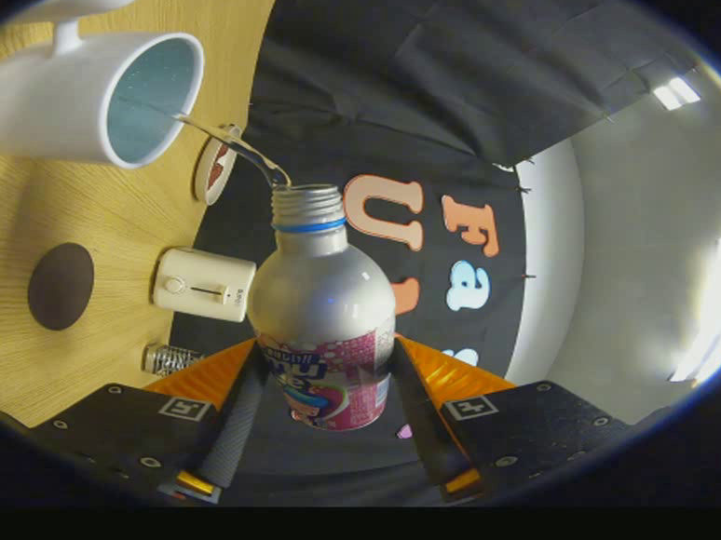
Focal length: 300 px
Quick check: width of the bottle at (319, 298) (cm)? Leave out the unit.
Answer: 6
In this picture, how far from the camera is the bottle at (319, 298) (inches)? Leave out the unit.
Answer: 4
